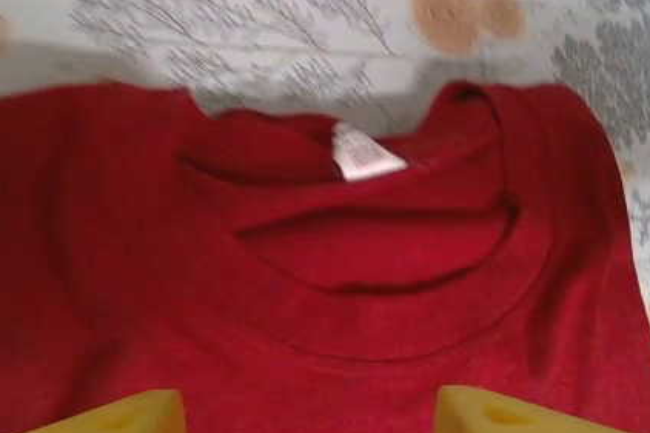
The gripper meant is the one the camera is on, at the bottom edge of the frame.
How much more forward travel do the fingers need to be level with the white label seen at (361, 156)? Use cm. No need to be exact. Answer: 12 cm.
from the fingertips, is the red cloth seen at (156, 244) under 13 cm away
(Y/N) Answer: Y.
How far do I shift left or right to line up with the white label seen at (361, 156)? Use cm. No need to be exact. Answer: 2 cm right.
